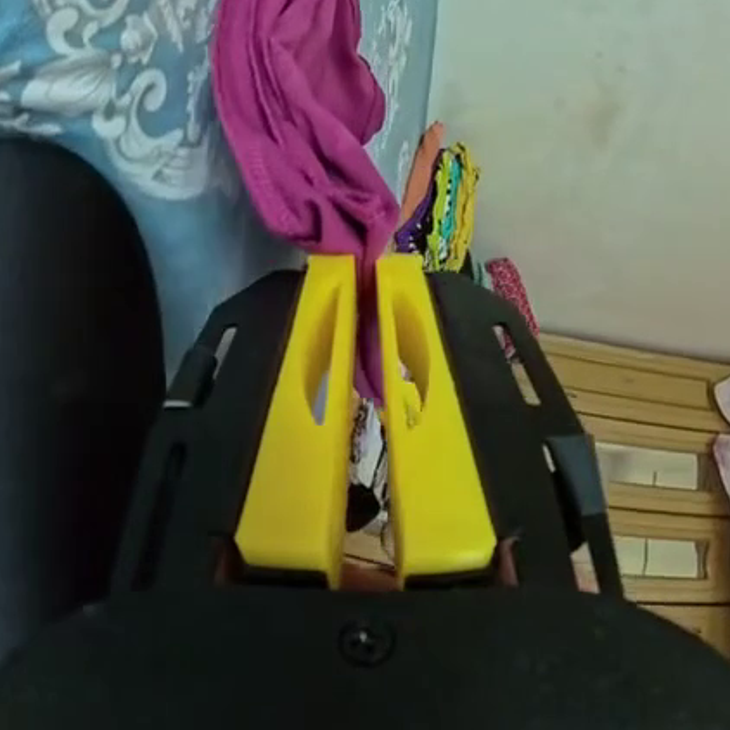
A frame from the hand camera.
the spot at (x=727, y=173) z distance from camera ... 1.4m
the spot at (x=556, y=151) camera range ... 1.5m
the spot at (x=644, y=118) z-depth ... 1.3m
